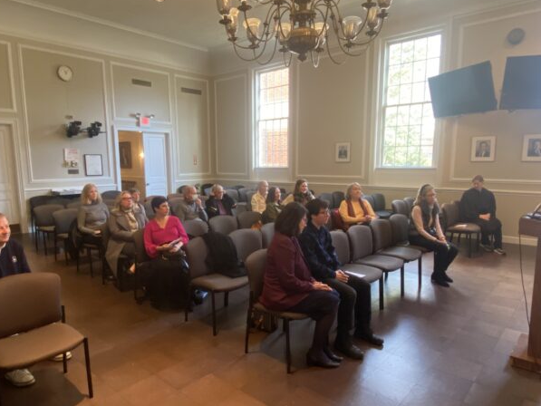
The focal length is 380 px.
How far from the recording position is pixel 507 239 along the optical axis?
6.87m

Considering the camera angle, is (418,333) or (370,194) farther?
(370,194)

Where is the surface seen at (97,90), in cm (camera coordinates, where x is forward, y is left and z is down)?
(837, 387, -249)

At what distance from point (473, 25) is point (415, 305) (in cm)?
542

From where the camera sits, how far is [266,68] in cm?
968

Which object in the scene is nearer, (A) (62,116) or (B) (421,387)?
(B) (421,387)

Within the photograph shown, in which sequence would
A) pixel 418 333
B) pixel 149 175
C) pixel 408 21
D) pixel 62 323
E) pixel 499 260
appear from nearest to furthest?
pixel 62 323
pixel 418 333
pixel 499 260
pixel 408 21
pixel 149 175

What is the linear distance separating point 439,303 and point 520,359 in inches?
48.7

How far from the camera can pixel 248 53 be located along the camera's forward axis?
389 inches

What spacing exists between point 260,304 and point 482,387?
5.21 ft

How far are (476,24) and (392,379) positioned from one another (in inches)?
259

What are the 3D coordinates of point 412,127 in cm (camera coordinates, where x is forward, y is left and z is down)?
(779, -278, -148)

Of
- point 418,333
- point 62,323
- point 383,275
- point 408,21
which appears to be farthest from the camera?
point 408,21

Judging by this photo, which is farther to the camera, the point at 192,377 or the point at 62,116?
the point at 62,116

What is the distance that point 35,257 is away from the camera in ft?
18.9

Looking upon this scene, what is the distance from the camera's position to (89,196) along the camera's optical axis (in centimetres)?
515

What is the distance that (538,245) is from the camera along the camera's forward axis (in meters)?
2.72

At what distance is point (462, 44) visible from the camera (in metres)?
7.03

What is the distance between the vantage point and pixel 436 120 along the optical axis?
291 inches

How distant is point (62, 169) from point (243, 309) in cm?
605

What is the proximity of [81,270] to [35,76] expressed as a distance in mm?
4574

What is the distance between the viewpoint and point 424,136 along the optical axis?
7665 millimetres

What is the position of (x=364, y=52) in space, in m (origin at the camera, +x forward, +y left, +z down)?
(7.85, -1.84, -2.99)
